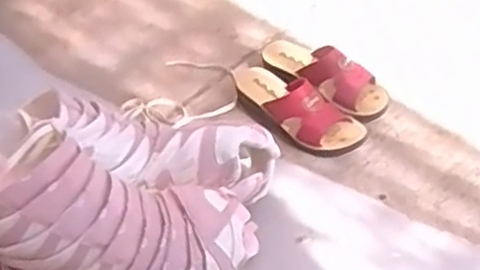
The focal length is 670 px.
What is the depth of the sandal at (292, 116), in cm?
103.8
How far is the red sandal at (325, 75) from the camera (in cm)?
107.7
